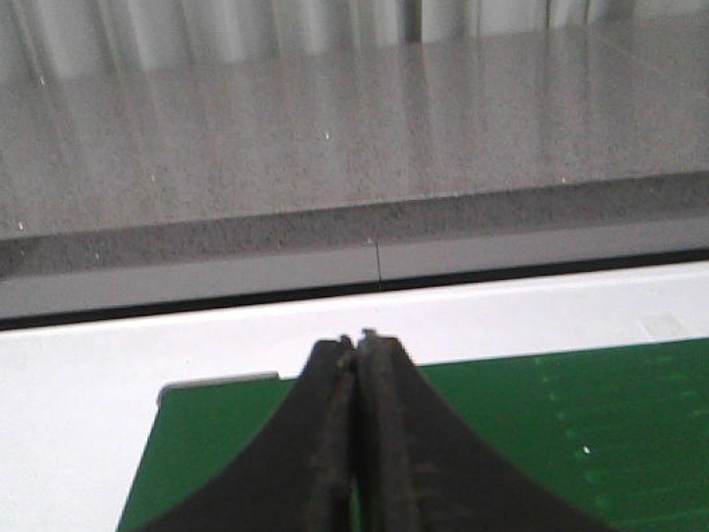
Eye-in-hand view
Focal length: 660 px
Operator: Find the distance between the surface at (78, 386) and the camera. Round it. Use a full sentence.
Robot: The camera is separated from the surface at (78, 386) by 22 in.
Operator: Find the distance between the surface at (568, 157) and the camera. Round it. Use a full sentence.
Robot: The camera is separated from the surface at (568, 157) by 25 in.
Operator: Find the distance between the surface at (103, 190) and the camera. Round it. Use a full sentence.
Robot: The camera is separated from the surface at (103, 190) by 26 in.
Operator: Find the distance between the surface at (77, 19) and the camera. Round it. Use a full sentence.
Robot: The camera is separated from the surface at (77, 19) by 42 in.
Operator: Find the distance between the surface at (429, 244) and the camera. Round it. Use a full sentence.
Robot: The camera is separated from the surface at (429, 244) by 24 in.
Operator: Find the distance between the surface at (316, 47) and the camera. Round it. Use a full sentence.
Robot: The camera is separated from the surface at (316, 47) by 44 in.
